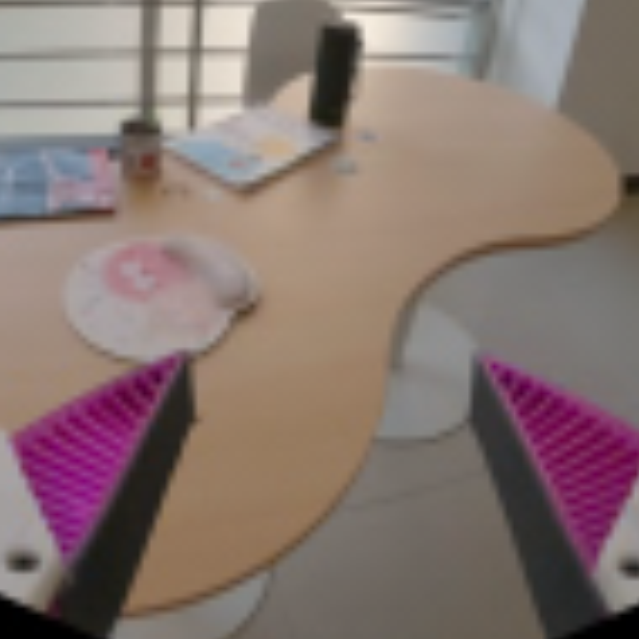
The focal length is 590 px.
Q: Which has more distance from the camera: pixel (440,285) or pixel (84,245)?
A: pixel (440,285)
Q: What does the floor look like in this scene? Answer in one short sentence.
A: The floor is plain and grey.
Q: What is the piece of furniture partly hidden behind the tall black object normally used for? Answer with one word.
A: Sitting
Q: As seen in the photo, which lies farther from the camera: the curved wooden table near (420,218) or pixel (554,158)?
A: pixel (554,158)
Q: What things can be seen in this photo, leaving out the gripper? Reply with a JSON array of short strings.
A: ["table", "round mouse pad", "computer mouse", "can", "book or magazine with a pale cover", "blue and pink book or magazine", "tall black object", "chair", "railing"]
